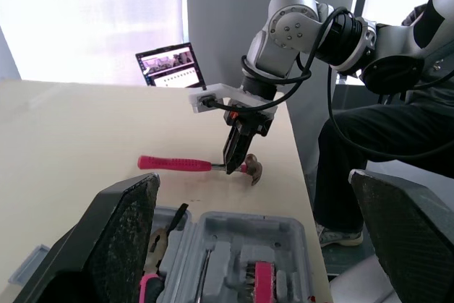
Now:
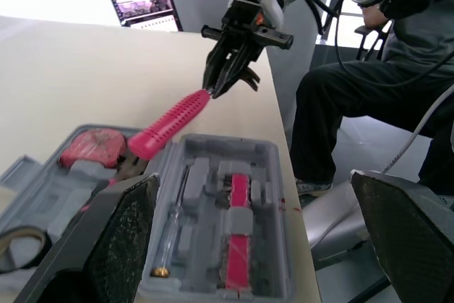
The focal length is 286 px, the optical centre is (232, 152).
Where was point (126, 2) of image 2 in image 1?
[150, 59]
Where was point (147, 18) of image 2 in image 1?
[169, 72]
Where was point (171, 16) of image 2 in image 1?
[192, 69]
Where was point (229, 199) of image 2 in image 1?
[253, 296]
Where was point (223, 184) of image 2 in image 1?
[246, 274]
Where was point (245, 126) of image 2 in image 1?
[267, 196]
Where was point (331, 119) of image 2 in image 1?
[356, 165]
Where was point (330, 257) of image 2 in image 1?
out of view
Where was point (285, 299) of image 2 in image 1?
out of view
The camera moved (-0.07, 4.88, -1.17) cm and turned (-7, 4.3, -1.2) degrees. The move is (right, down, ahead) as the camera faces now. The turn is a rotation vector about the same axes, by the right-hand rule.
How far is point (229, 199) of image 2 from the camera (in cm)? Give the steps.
In image 1: (253, 296)
Lens distortion: small
Corrected for the turn = (253, 296) rotated by (7, -4.3, 1.2) degrees = (228, 254)
Parallax in y = 254 - 199 = 55 px
Pixels from centre = 254 - 152 = 102 px
Depth = (focal length * move down - pixels from centre * move ahead) / parallax = (286 * 4.88 - 102 * (-1.17)) / 55 = (1395.68 - (-119.34)) / 55 = 1515.02 / 55 = 27.5 cm
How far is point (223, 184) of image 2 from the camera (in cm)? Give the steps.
In image 1: (246, 274)
Lens distortion: small
Corrected for the turn = (246, 274) rotated by (7, -4.3, 1.2) degrees = (222, 235)
Parallax in y = 235 - 184 = 51 px
Pixels from centre = 235 - 152 = 83 px
Depth = (focal length * move down - pixels from centre * move ahead) / parallax = (286 * 4.88 - 83 * (-1.17)) / 51 = (1395.68 - (-97.11)) / 51 = 1492.79 / 51 = 29.3 cm
